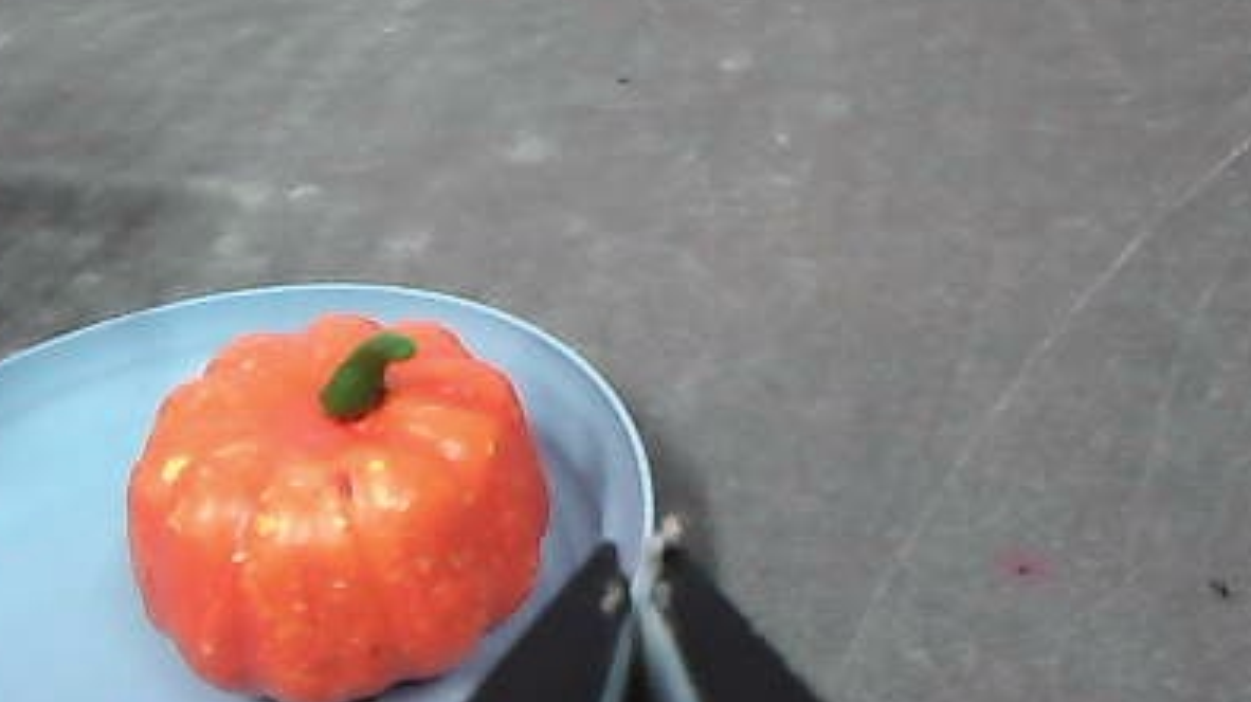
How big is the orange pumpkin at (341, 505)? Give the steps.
Actual span ~ 7.9 cm
Endpoints: (134, 570), (534, 445)
Apparent span = sqrt((534 - 134)**2 + (570 - 445)**2) = 419 px
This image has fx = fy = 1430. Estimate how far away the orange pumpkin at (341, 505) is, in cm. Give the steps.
Distance from the camera = focal length * actual span / apparent span = 1430 * 7.9 / 419 = 27.0 cm
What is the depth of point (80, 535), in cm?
33.7
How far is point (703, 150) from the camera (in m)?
0.469
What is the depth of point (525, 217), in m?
0.447
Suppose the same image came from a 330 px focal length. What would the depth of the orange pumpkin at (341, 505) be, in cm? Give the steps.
Distance from the camera = focal length * actual span / apparent span = 330 * 7.9 / 419 = 6.2 cm
